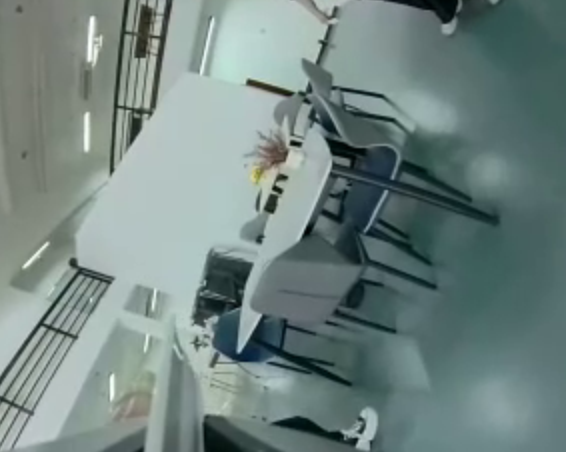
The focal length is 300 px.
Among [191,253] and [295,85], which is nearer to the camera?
[191,253]

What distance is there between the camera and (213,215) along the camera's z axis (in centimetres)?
483.5

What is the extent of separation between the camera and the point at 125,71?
5.607m

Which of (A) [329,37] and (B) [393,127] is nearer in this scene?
(B) [393,127]

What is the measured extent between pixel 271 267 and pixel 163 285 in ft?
16.712

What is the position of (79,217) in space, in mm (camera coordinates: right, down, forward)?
(-5464, -409, 7028)

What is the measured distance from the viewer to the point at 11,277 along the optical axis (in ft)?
14.706

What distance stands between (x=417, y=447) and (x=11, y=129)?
331.50 inches

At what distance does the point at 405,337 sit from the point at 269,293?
82.0cm

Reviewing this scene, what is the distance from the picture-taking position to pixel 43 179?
6.668 metres

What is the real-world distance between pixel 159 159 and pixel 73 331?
137.25 inches

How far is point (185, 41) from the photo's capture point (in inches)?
183.78

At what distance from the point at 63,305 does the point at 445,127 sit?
6.174 metres

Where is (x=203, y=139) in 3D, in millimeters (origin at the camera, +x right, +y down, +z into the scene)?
(-1095, -1272, 4222)

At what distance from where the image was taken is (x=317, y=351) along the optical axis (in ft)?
8.020

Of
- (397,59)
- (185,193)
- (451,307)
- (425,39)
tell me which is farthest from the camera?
(185,193)

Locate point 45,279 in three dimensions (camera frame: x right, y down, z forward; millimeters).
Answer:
(-5874, 1184, 5929)

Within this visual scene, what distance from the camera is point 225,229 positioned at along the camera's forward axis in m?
4.971

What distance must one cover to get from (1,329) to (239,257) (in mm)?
4566

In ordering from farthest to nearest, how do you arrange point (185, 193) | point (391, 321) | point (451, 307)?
point (185, 193)
point (391, 321)
point (451, 307)

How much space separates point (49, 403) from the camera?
3030 millimetres

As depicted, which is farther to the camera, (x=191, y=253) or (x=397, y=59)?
(x=191, y=253)

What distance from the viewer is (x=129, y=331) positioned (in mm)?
5568
